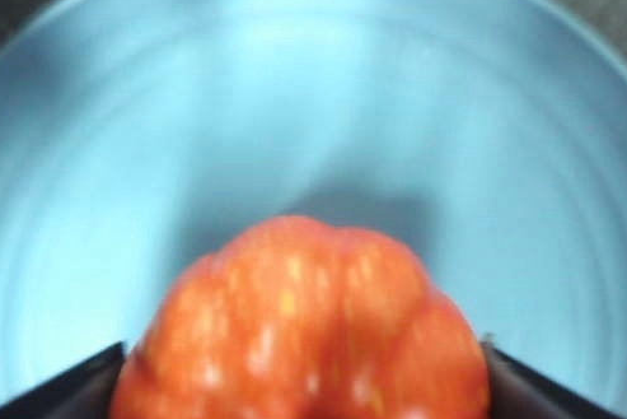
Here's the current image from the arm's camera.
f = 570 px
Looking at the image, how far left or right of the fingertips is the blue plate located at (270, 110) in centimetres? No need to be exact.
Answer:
1 left
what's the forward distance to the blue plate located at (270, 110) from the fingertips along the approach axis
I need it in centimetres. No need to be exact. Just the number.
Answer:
4
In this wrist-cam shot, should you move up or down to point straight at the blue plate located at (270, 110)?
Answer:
up
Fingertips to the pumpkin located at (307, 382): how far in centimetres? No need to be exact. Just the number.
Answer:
3
